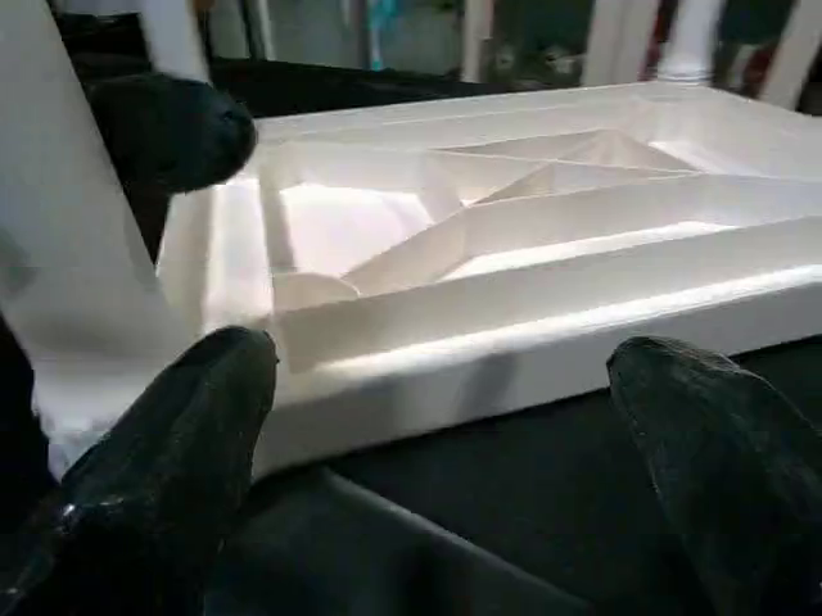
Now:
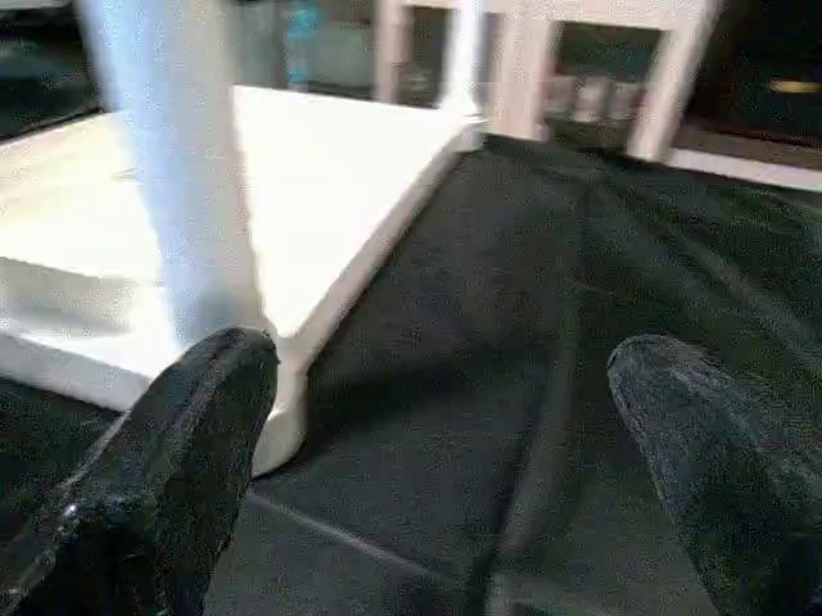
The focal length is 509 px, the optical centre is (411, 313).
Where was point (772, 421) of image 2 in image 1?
on the gripper
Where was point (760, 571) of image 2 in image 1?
on the gripper
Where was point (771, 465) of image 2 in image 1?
on the gripper
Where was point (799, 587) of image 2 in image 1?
on the gripper
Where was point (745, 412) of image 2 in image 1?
on the gripper
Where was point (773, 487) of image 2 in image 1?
on the gripper
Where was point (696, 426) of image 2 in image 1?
on the gripper
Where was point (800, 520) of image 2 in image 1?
on the gripper
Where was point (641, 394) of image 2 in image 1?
on the gripper
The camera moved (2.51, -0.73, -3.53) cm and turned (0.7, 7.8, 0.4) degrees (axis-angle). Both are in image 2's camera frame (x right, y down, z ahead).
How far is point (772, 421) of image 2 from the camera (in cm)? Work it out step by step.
Match in image 1: it moves with the camera, so can't triangulate
Depth ~ 6.7 cm
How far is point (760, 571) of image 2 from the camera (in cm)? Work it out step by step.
Match in image 1: it moves with the camera, so can't triangulate
Depth ~ 6.3 cm
